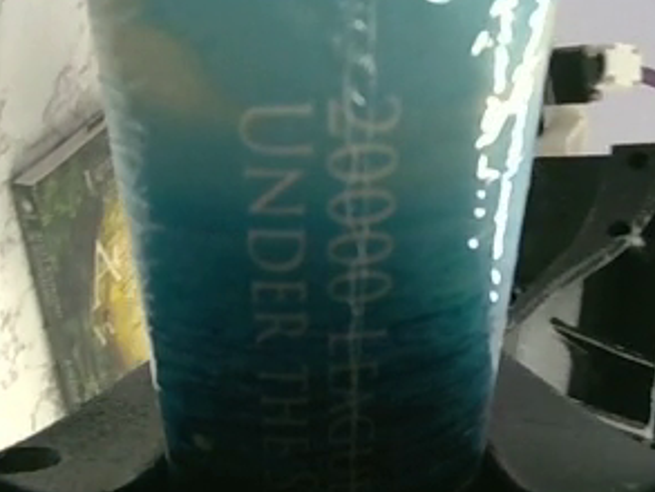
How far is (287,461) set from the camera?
7.8 cm

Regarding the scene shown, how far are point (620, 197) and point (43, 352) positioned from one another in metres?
0.309

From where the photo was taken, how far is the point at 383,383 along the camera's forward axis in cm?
7.5

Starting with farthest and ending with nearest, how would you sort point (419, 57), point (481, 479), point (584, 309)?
point (584, 309)
point (419, 57)
point (481, 479)

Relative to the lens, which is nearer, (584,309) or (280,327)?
(280,327)

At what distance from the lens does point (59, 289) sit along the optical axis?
44.0 cm

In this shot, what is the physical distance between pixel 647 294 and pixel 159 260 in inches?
10.00

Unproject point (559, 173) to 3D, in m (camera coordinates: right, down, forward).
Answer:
(0.087, -0.027, 0.324)

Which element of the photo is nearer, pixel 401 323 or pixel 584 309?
pixel 401 323

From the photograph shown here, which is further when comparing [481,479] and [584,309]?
[584,309]

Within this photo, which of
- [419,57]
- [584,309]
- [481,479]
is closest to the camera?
[481,479]

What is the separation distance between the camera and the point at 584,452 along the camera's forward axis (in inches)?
3.09

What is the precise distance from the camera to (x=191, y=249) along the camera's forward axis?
0.069 meters

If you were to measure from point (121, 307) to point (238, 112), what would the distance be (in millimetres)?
449

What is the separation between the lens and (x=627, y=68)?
359 millimetres

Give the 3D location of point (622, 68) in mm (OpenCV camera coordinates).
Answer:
(123, -74, 358)

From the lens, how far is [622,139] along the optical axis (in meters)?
0.771

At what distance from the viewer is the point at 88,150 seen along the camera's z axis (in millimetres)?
446

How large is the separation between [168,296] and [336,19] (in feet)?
0.091

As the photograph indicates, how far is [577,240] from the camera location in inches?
11.08

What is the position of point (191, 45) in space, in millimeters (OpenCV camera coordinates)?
(-9, -14, 60)
